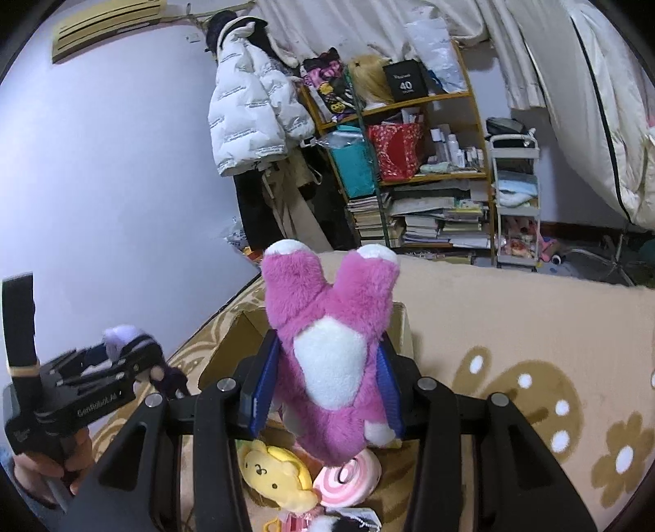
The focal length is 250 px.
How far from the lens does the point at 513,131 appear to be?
60.9 cm

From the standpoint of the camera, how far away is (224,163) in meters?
0.875

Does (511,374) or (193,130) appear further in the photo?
(193,130)

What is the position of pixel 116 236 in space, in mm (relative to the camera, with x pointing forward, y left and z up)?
(906, 1020, 174)

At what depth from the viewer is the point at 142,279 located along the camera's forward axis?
1030 millimetres

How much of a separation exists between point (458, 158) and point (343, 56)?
716 millimetres

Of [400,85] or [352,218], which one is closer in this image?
[400,85]

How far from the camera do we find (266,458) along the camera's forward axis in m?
0.218

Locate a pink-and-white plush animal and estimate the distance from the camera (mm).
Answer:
[327,352], 94 mm

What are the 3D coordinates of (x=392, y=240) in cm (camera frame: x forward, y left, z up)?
(115.6, -31.1, 15.1)

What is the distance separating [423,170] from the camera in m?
0.969

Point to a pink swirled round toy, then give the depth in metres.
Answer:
(348, 478), 0.192 metres

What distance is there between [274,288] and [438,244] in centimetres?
112.9

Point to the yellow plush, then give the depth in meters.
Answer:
(274, 474), 0.197 meters

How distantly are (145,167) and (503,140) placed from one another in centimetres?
158.1

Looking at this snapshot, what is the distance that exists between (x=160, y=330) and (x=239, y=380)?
138.0 cm

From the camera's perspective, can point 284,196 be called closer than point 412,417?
No

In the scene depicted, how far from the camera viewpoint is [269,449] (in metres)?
0.231

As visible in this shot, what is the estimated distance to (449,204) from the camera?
0.989 metres

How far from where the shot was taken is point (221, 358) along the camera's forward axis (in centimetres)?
32.6
